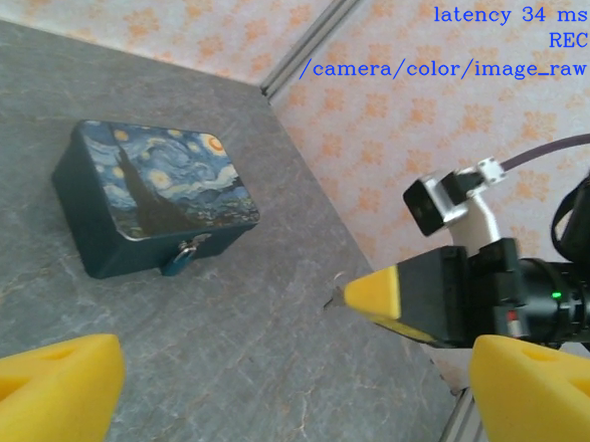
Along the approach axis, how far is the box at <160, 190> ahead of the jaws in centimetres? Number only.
26.7

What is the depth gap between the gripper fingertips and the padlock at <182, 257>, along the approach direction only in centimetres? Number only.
26.4

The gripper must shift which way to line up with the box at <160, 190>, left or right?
left

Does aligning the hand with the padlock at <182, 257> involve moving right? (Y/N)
N

